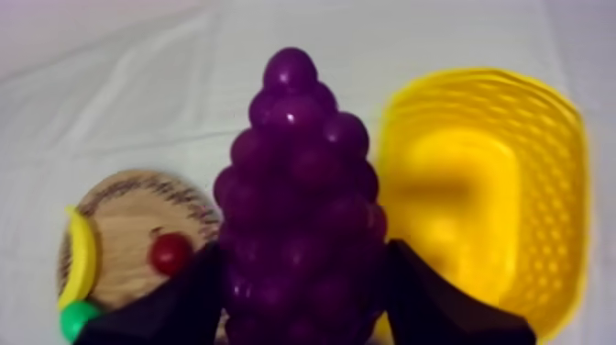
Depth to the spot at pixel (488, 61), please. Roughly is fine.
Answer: That's 14 inches.
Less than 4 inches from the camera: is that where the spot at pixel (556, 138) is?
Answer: no
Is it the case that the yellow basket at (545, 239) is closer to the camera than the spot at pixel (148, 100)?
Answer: yes
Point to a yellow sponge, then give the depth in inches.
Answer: I can't find the yellow sponge in this picture.
